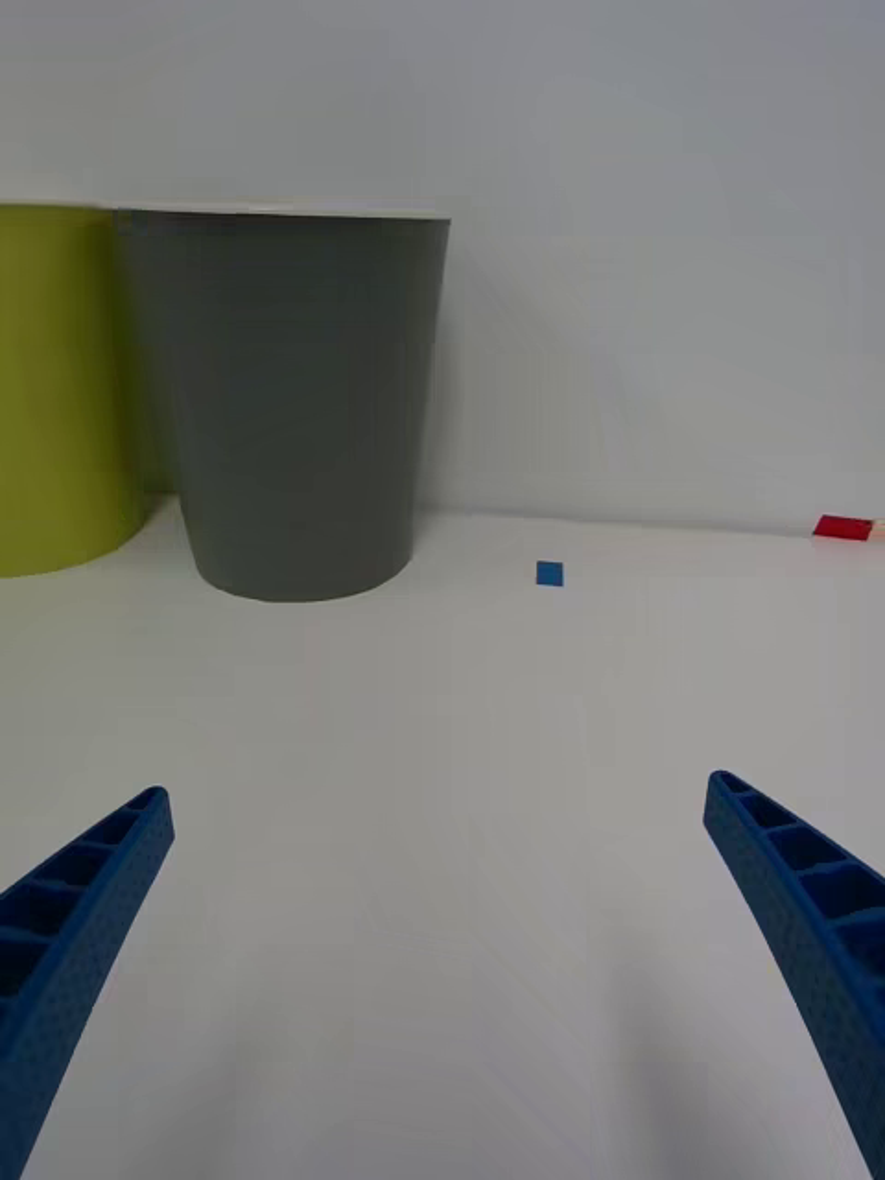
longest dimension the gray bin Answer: Roughly 22.2 cm at its longest.
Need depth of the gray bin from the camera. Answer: Maybe 39.7 cm.
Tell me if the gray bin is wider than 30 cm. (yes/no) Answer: No.
